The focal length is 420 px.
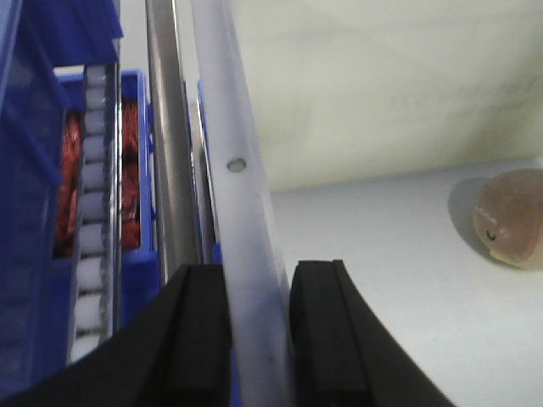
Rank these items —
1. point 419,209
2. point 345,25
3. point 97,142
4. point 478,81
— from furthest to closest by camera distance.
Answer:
point 97,142 > point 419,209 > point 478,81 > point 345,25

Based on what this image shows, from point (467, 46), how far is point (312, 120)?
11.1 cm

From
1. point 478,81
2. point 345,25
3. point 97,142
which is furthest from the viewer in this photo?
point 97,142

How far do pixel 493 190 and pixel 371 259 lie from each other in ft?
0.37

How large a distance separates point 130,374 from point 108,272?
1.154 feet

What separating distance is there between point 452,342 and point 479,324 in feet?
0.09

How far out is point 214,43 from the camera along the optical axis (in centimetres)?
15.4

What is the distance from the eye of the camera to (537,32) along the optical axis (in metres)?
0.28

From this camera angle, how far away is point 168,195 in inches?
15.22

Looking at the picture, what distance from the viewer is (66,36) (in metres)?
0.43

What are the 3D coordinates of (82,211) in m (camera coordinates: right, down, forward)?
(-0.184, 0.029, 0.431)

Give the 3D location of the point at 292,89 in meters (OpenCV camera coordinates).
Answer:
(0.020, -0.063, 0.278)

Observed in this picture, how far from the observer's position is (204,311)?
9.2 cm

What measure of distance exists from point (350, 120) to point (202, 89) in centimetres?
19.4

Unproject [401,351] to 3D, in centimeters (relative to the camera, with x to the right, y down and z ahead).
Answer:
(2.6, 3.1, 7.8)

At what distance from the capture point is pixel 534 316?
1.057ft

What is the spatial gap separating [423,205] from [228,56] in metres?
0.28

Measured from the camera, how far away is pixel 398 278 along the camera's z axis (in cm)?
33.8

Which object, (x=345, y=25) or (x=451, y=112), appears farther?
(x=451, y=112)

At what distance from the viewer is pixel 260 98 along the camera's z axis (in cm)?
28.0

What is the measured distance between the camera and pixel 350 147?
13.34 inches

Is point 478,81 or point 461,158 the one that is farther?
point 461,158

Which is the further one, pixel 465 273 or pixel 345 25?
pixel 465 273
